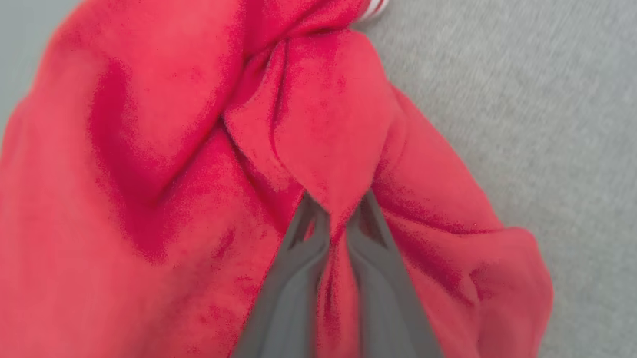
How far from the point at (529,173) is the point at (622,160) in centimetres? Tell me briefly.
=> ~4.2 centimetres
How far from the point at (629,20) is the point at (515,105) in centimetres? Tell me briefly.
=> ~8.1 centimetres
How far from the point at (621,240) is the point at (525,77) in centimetres? Tell me briefly.
=> ~8.4 centimetres
Camera distance of the point at (558,104) in centimetres? Tell me briefly.
=> It's 16.4 centimetres away.
